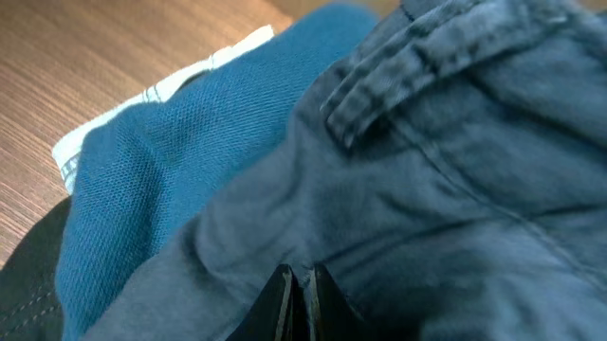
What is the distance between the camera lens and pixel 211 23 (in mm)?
258

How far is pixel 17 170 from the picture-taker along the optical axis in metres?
0.209

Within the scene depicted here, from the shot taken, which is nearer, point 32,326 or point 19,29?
point 32,326

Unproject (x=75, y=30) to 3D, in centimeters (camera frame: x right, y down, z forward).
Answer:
(-18.1, -11.1, 24.0)

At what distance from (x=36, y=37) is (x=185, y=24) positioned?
0.363ft

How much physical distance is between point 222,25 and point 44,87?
0.142 metres

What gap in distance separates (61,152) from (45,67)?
88 millimetres

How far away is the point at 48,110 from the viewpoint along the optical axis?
0.222 m

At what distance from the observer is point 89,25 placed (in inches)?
9.57

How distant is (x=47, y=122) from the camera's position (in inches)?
8.64

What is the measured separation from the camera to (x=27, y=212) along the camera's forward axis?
20.3 centimetres

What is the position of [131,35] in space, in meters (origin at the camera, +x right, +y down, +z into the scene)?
(-0.140, -0.109, 0.246)

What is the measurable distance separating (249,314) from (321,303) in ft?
0.052

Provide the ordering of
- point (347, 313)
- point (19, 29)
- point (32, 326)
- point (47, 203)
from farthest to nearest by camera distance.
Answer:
point (19, 29), point (47, 203), point (32, 326), point (347, 313)

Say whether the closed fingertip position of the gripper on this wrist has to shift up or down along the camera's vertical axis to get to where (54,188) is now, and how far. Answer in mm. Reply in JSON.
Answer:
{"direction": "up", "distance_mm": 21}

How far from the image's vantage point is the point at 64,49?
23.5 cm

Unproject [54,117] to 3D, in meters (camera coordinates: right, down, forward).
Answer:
(-0.182, -0.039, 0.221)

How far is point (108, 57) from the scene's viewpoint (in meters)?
0.238

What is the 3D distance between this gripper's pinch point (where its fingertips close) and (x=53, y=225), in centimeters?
12.8

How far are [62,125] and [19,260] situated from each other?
0.117 metres

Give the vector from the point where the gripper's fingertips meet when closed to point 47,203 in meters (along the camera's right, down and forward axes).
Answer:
(-0.173, -0.012, 0.111)

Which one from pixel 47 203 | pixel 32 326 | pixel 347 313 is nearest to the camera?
pixel 347 313

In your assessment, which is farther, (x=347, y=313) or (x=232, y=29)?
(x=232, y=29)

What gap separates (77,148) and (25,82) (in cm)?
9.1

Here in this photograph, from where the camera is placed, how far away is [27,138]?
0.215 meters

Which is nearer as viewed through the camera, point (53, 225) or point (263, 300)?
point (263, 300)

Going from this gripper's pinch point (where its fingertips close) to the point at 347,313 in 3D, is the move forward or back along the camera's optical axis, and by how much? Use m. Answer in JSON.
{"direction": "back", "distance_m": 0.031}
